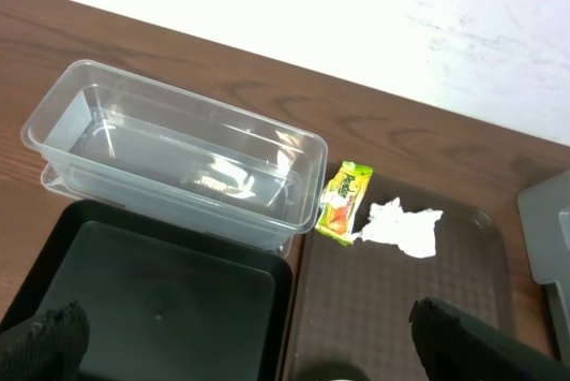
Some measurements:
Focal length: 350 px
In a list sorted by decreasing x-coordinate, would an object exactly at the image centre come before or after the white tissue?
After
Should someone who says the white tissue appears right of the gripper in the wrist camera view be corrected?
No
